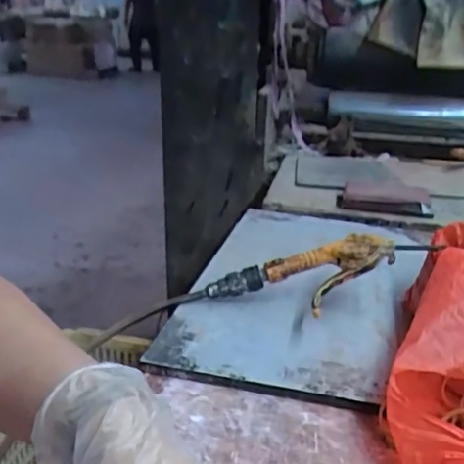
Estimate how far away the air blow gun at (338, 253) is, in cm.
55.9
